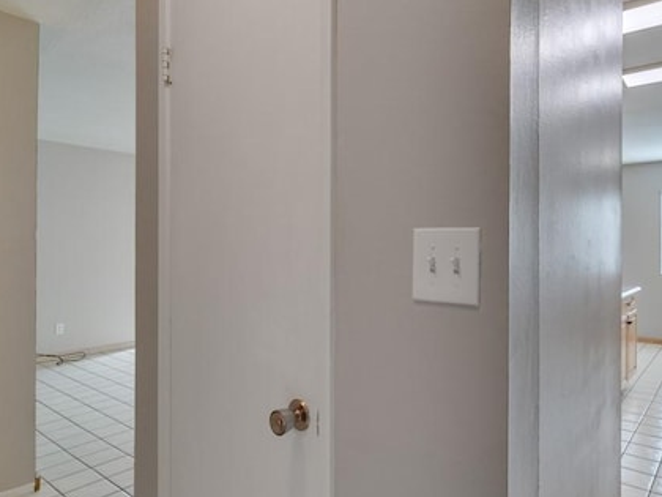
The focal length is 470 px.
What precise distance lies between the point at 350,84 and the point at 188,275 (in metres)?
0.75

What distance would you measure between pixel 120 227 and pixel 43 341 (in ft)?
5.03

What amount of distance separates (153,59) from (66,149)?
16.9ft

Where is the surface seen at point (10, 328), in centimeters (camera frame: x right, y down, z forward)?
(-165, 41, 274)

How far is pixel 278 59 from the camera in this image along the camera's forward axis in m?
1.07

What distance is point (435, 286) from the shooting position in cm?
75

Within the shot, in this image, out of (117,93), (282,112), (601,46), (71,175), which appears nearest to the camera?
(282,112)

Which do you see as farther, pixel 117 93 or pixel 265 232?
pixel 117 93

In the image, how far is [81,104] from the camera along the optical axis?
14.4 feet

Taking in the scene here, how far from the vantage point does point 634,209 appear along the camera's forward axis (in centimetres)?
610

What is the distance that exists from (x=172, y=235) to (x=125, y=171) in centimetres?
551

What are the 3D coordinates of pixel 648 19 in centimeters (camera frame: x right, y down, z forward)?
(158, -114, 210)

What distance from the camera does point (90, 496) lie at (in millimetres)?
2749

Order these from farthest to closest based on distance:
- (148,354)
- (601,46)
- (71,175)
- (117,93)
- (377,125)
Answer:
1. (71,175)
2. (117,93)
3. (148,354)
4. (601,46)
5. (377,125)

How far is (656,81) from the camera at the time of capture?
114 inches

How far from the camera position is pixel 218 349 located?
127 cm

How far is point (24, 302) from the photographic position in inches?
110

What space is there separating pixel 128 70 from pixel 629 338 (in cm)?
467

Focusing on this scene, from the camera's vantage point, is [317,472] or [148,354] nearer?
[317,472]

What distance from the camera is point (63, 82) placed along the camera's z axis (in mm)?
3841

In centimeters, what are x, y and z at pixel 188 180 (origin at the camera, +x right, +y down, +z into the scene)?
(-39, -19, 137)

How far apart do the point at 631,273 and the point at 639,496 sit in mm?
4659
